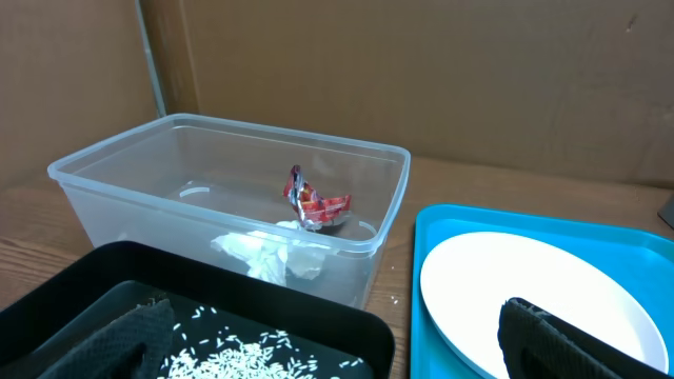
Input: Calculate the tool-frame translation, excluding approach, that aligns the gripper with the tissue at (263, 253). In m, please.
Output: left by 0.059 metres; down by 0.093 metres
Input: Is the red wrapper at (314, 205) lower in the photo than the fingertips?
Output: no
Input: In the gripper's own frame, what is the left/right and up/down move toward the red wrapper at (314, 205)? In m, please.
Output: left by 0.023 metres; down by 0.089 metres
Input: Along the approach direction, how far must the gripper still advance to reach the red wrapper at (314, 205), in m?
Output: 0.223 metres
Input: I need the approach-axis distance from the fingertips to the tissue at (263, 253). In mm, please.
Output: 151 millimetres
